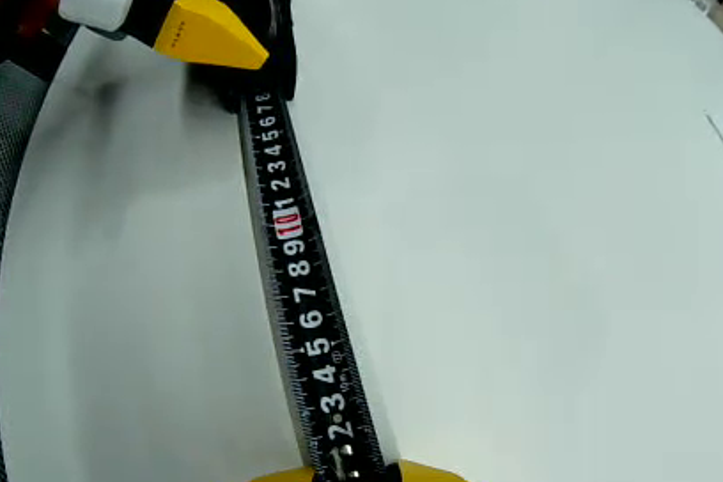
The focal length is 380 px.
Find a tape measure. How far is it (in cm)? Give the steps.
Position in the image: (309, 328)
Endpoints: (269, 302), (334, 284)
Apparent size = √((334 - 269)² + (302 - 284)²) = 67 px
True size ≈ 2.3 cm
Distance = focal length · true size / apparent size = 380 · 2.3 / 67 = 13.0 cm
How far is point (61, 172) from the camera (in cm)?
17.1
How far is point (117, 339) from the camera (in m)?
0.140
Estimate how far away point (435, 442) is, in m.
0.131
